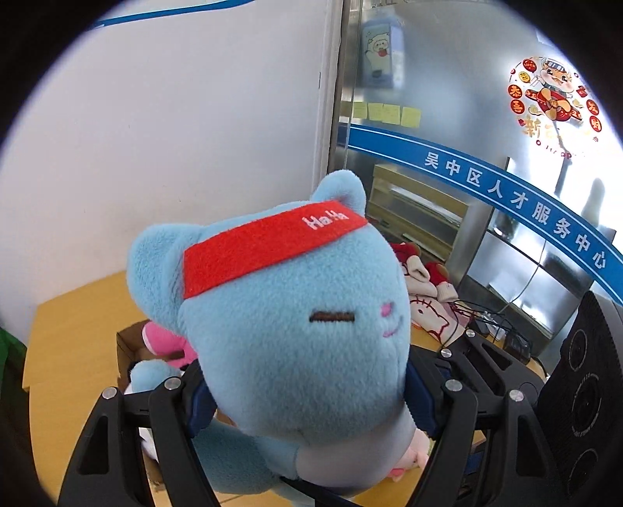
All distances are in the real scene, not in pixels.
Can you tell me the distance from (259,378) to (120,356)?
0.48m

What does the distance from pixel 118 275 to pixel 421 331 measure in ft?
3.23

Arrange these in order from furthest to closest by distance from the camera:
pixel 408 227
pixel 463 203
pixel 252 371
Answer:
pixel 408 227
pixel 463 203
pixel 252 371

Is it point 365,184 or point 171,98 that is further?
point 365,184

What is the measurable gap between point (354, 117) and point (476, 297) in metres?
0.81

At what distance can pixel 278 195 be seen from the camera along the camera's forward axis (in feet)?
2.98

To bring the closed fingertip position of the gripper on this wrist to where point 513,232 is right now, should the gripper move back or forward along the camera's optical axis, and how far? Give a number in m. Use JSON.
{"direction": "forward", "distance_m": 0.357}

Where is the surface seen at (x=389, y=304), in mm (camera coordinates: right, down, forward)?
(26, 12, 78)

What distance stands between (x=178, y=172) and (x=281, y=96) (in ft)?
1.43

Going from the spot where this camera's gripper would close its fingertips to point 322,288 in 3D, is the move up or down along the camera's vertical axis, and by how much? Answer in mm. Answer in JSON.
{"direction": "up", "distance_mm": 29}

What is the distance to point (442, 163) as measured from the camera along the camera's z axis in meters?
0.60

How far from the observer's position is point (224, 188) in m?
0.75

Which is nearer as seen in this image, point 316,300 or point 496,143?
point 316,300

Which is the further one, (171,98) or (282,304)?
(171,98)

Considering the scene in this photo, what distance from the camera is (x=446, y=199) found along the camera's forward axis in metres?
0.65

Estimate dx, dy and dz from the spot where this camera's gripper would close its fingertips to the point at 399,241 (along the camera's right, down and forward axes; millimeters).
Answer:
(335, -141, 741)

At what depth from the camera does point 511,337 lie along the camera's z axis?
49.6 cm

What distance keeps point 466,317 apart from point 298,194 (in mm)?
787

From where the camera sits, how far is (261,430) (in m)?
0.07

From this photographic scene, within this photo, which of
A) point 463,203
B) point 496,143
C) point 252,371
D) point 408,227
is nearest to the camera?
point 252,371

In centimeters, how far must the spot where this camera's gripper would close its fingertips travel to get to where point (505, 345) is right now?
70.3

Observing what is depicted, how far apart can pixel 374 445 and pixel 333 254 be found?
0.273 ft

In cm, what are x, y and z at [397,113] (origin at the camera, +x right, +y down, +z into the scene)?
(29.3, -53.8, 65.1)

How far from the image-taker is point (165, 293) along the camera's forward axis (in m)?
0.08

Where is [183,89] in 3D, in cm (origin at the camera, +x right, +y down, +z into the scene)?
(-37.8, -52.7, 46.5)

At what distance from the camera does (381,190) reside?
0.86 metres

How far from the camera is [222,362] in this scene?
0.225 ft
